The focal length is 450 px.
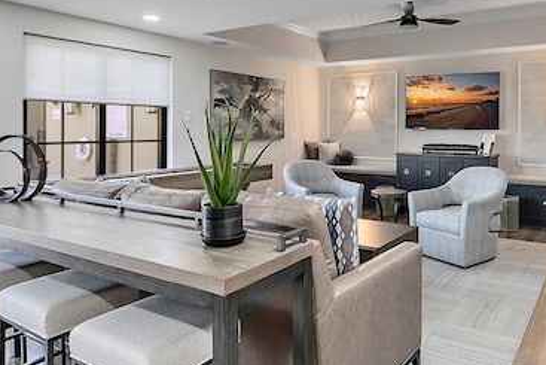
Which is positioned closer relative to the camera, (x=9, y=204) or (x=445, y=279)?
(x=9, y=204)

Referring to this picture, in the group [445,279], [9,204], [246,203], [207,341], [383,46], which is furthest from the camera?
[383,46]

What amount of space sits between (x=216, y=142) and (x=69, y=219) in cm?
91

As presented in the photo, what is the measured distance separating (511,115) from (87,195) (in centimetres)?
556

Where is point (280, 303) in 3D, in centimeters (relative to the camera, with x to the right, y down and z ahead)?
(4, 45, 177)

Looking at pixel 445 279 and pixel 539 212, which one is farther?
pixel 539 212

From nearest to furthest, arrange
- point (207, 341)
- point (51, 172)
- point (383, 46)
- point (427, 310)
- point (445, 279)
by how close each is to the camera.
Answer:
point (207, 341) → point (427, 310) → point (445, 279) → point (51, 172) → point (383, 46)

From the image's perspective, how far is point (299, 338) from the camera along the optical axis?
65.6 inches

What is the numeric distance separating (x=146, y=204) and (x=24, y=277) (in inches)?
27.1

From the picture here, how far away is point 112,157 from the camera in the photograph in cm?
527

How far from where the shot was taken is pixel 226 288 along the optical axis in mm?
1322

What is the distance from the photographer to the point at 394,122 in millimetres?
7066

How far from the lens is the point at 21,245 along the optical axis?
6.79 feet

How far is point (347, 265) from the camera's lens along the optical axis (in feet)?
6.82

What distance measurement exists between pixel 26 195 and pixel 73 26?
2.60 m

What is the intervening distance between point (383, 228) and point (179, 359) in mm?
1906

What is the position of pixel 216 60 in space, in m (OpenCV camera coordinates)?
(-0.73, -1.66, 6.07)

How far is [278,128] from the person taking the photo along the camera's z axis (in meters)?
7.06

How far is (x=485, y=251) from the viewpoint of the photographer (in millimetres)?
4118

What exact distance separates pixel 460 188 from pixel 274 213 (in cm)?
342

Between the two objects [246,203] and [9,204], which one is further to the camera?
[9,204]

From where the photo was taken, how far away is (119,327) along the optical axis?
1.63 metres

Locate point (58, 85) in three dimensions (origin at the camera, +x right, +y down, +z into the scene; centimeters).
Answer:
(-205, -97, 468)
